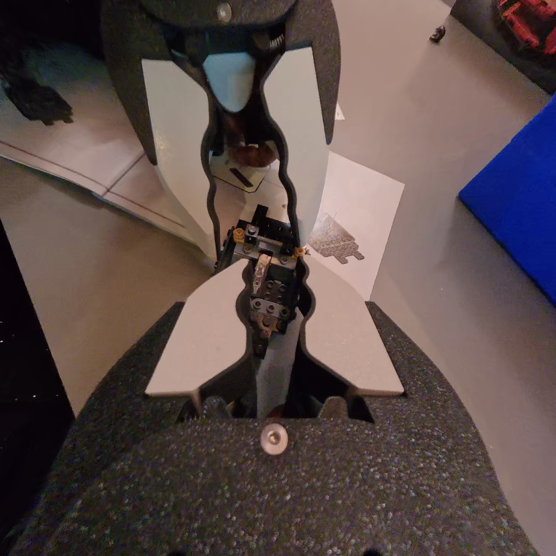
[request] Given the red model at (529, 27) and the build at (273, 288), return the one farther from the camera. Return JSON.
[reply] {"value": "red model"}
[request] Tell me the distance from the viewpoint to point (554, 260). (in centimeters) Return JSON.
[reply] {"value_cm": 16.4}
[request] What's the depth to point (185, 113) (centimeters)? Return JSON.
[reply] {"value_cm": 10.6}
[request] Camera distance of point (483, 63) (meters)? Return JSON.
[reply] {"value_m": 0.288}
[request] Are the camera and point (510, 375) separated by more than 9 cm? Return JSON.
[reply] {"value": true}
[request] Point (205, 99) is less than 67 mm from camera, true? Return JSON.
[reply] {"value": false}
